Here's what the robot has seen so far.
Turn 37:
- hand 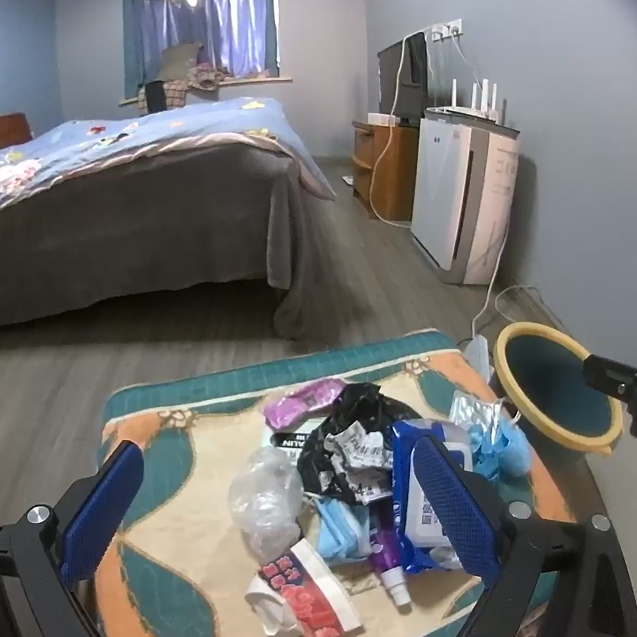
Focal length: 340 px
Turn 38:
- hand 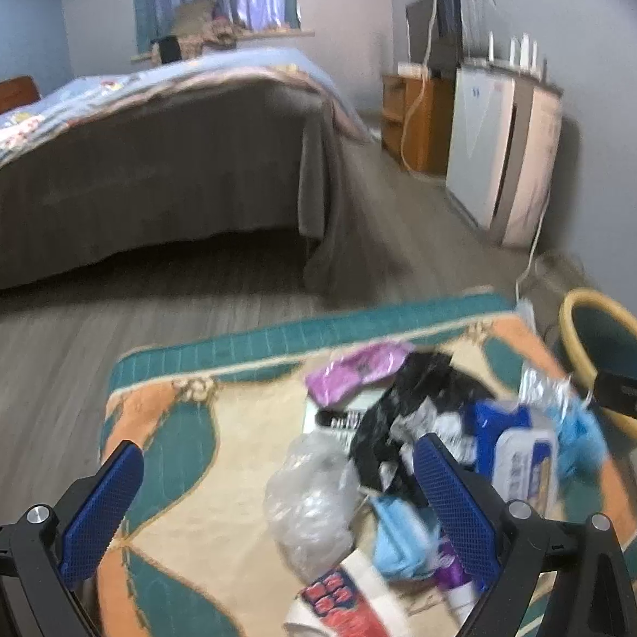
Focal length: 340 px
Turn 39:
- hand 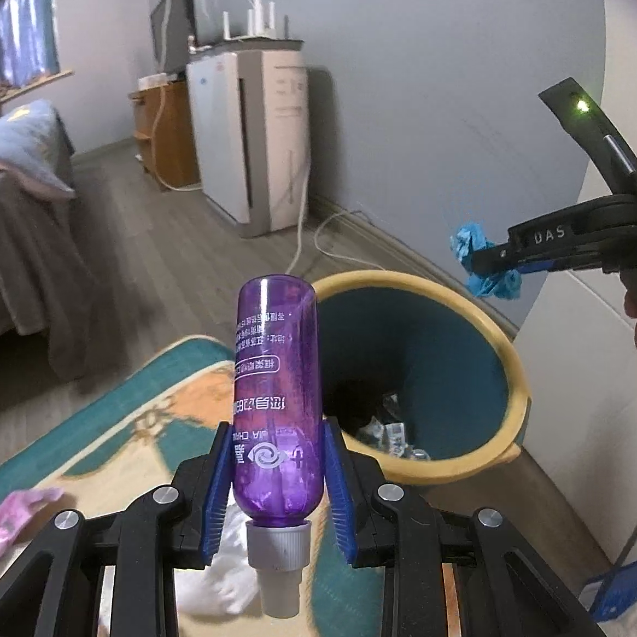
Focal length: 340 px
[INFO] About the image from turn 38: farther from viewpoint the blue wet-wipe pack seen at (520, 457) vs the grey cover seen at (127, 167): The grey cover
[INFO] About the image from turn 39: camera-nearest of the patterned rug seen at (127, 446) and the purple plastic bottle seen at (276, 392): The purple plastic bottle
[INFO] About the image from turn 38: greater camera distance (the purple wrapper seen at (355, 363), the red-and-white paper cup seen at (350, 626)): The purple wrapper
